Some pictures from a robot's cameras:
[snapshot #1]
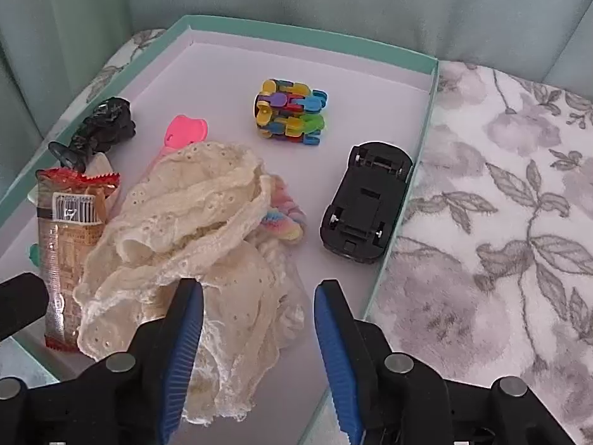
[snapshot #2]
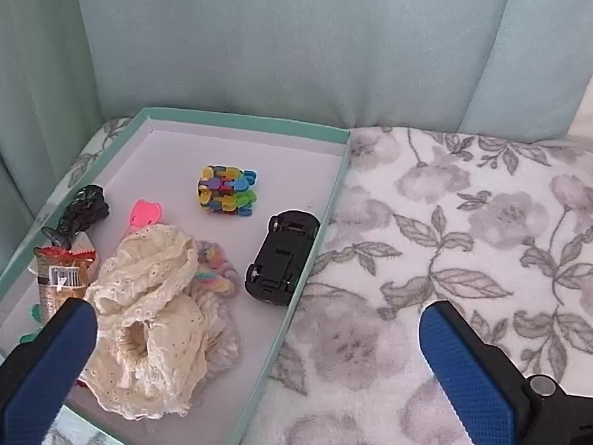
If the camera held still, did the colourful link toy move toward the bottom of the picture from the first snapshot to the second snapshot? Yes
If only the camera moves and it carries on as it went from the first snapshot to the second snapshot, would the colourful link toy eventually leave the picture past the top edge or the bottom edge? The bottom edge
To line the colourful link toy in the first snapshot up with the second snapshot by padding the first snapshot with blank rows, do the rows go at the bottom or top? Top
